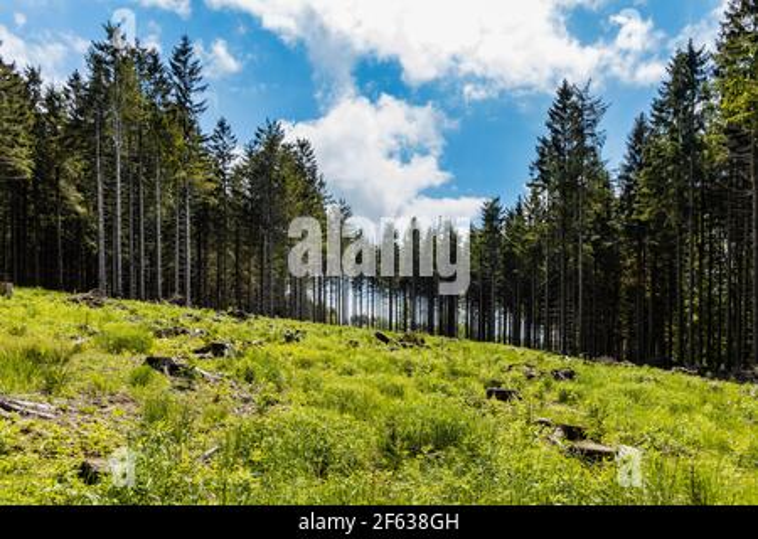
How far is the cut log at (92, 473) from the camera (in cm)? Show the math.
Opposite edges: (77, 471), (107, 471)
Physical size ≈ 26.3 cm
Size in pixels = 107 − 77 = 30 px
Focal length ≈ 550 px
Distance = focal length × physical size / size in pixels = 550 × 26.3 / 30 = 482.2 cm
